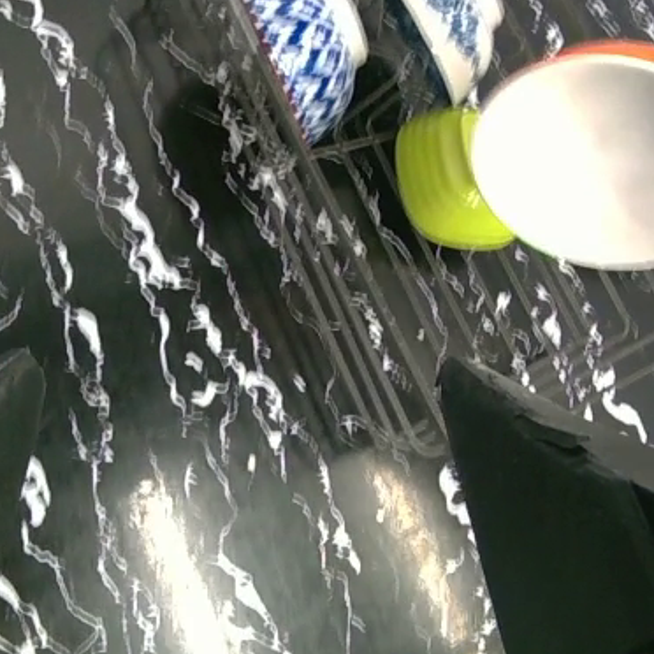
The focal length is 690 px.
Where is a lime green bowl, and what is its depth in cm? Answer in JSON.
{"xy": [447, 210], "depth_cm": 45.9}
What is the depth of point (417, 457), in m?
0.445
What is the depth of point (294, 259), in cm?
45.9
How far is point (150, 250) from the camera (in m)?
0.424
